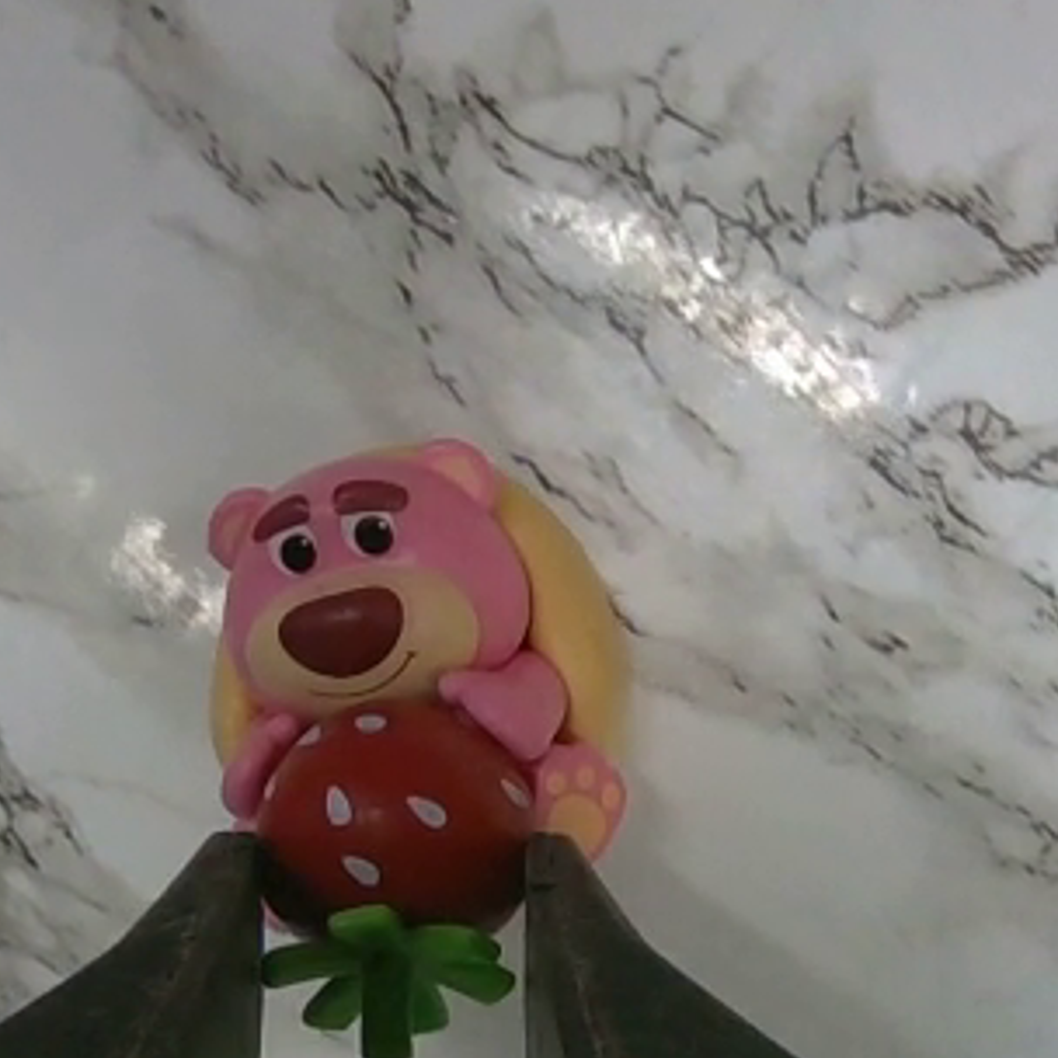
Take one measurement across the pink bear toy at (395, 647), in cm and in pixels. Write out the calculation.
True size ≈ 4.9 cm
Opposite edges: (220, 647), (621, 647)
Apparent size = 621 - 220 = 401 px
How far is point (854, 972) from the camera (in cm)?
18.1
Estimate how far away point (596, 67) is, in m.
0.18
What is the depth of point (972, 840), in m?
0.18
